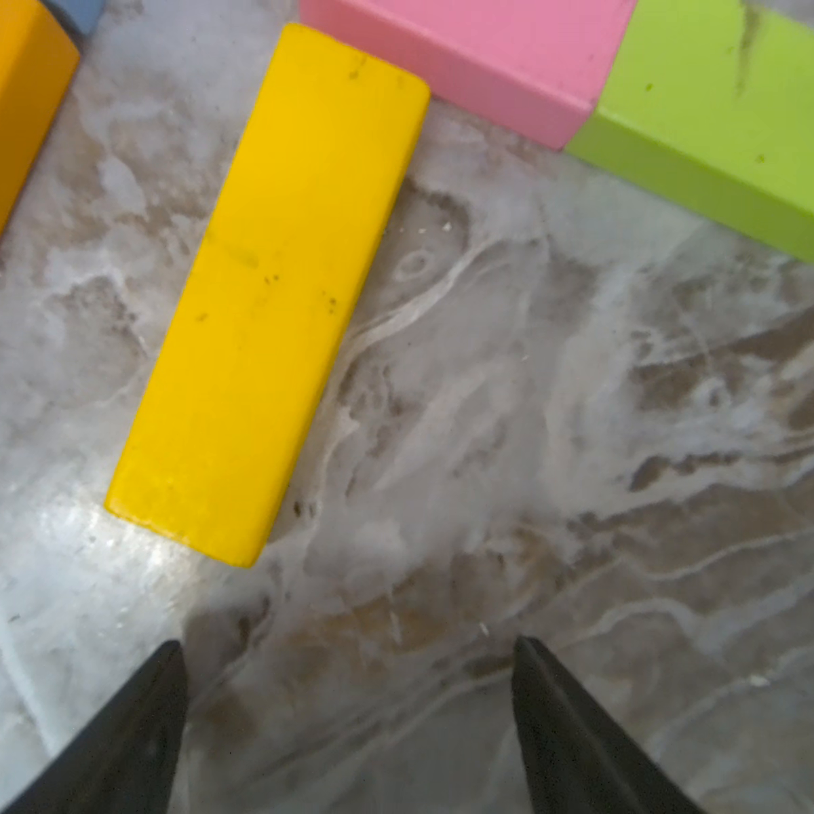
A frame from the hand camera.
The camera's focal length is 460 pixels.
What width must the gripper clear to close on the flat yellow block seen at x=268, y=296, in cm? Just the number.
3.0
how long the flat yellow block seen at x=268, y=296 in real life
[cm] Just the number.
8.9
